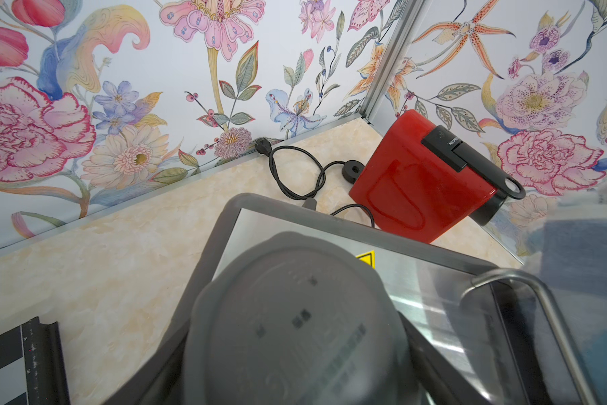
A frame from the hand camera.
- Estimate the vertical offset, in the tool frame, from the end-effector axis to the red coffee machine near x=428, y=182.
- down 2.4 inches
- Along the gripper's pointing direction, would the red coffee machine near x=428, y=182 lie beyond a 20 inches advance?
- no
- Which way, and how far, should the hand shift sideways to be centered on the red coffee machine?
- right 8.5 inches
